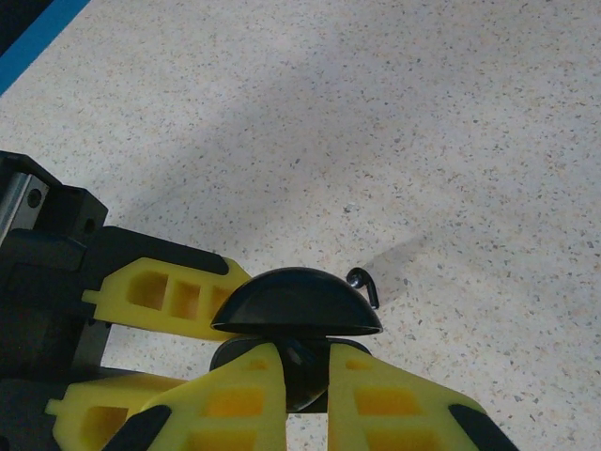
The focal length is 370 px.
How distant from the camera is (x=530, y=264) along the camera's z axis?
24.9 cm

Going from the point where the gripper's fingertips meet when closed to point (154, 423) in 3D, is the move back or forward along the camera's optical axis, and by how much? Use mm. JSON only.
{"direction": "back", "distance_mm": 35}

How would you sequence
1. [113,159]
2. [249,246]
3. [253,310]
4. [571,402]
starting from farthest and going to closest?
1. [113,159]
2. [249,246]
3. [571,402]
4. [253,310]

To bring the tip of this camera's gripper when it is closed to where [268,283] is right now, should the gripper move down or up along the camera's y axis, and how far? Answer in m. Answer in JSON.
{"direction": "up", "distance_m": 0.020}

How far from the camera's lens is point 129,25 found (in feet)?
1.454

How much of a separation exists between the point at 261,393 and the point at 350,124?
0.935 feet

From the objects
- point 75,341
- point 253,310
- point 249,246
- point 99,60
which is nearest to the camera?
point 253,310

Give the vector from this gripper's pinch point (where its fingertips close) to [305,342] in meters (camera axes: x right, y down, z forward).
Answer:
(0.000, -0.004, 0.006)

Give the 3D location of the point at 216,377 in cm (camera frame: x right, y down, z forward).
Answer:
(-1.7, 3.0, 7.3)

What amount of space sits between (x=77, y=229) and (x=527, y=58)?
34.9cm

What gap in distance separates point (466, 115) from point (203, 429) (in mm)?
310

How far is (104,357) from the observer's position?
11.75 inches

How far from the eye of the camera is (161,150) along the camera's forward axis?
361mm

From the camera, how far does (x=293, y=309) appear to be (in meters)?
0.094

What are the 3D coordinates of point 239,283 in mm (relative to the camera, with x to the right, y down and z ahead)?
(-19, 17, 115)

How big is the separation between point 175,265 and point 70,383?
0.039 meters

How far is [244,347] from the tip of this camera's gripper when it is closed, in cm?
2.0

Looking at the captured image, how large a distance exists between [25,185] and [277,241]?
0.663 feet

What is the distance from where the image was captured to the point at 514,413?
0.222 meters

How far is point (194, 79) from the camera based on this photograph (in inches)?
15.15

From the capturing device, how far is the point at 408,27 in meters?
0.342

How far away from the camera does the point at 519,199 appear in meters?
0.266

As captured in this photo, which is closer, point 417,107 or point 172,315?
point 172,315

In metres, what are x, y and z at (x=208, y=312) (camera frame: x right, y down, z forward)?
(-0.028, 0.025, 0.109)

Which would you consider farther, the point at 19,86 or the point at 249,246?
the point at 19,86

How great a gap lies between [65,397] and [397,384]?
3.17 inches

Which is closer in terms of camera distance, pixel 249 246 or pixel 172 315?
pixel 172 315
